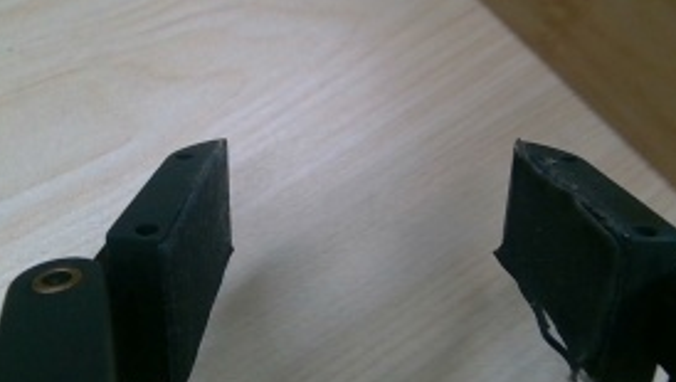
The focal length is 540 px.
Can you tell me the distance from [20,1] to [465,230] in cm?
13.7

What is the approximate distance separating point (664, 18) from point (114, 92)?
0.128 meters

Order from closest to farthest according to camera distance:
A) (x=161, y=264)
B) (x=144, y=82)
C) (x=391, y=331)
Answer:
1. (x=161, y=264)
2. (x=391, y=331)
3. (x=144, y=82)

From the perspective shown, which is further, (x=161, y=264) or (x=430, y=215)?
(x=430, y=215)

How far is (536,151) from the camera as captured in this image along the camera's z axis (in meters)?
0.094

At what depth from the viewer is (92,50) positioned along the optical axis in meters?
0.140

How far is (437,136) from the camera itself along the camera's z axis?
0.133 meters

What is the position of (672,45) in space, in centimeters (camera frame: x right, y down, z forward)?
(6.9, -3.0, 11.0)

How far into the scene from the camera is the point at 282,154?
12.9cm

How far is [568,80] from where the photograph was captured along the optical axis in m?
0.140

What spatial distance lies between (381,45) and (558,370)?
0.294 ft

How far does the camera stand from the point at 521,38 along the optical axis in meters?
0.147

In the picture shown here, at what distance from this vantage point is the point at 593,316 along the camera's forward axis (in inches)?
2.96

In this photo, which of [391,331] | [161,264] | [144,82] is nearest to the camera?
[161,264]

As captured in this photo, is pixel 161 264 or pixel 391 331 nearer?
pixel 161 264

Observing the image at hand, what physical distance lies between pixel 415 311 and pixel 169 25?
10.0 centimetres

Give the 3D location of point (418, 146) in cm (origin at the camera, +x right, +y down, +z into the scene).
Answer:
(2.0, -1.1, 13.1)

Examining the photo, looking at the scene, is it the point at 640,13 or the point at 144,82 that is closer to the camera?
the point at 640,13

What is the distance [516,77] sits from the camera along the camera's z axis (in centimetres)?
14.2

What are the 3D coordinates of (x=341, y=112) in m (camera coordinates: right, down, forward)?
(0.001, -0.020, 0.135)

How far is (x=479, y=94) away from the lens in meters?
0.139

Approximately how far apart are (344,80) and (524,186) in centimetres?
6.3
